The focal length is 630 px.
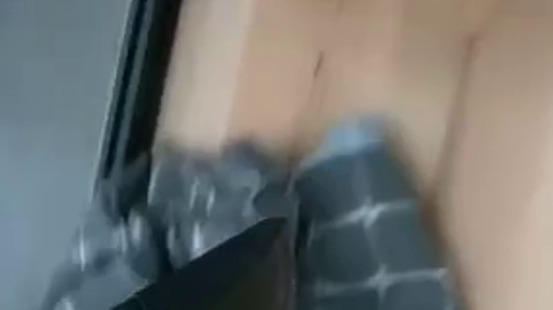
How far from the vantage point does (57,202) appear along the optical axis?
1.404 ft

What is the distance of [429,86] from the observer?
287 mm

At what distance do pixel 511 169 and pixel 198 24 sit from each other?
196 millimetres

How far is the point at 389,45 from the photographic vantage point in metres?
0.300

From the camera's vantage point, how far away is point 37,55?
17.59 inches

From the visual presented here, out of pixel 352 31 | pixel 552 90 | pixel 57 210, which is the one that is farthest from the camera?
pixel 57 210

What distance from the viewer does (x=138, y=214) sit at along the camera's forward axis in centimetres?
33.5

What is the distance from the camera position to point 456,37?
280 millimetres

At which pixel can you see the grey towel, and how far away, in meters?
(348, 289), 0.304 meters

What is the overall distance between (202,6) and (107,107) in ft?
0.271

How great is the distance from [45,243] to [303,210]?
0.661 ft

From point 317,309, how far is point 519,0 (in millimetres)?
177

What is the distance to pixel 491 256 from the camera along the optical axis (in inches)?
10.58

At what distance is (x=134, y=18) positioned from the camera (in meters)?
0.376

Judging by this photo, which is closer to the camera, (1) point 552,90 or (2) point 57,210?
(1) point 552,90

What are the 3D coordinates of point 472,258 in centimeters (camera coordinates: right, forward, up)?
(8.8, 27.4, -4.7)

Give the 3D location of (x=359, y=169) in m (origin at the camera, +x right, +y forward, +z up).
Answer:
(0.039, 0.289, -0.007)

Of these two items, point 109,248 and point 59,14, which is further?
point 59,14
